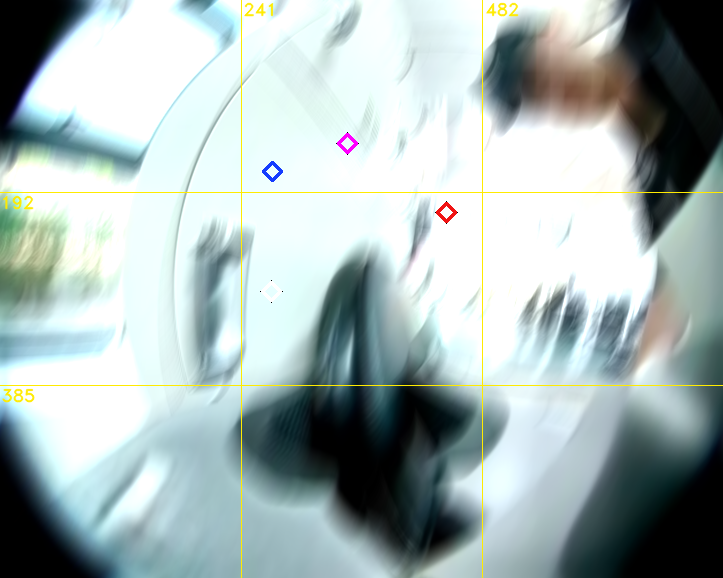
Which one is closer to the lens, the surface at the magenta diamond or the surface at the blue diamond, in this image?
The surface at the blue diamond
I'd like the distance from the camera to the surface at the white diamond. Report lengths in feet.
0.5 feet
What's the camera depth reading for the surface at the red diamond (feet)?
22.1 feet
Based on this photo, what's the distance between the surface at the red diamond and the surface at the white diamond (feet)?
26.6 feet
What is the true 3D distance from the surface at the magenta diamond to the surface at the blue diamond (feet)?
0.5 feet
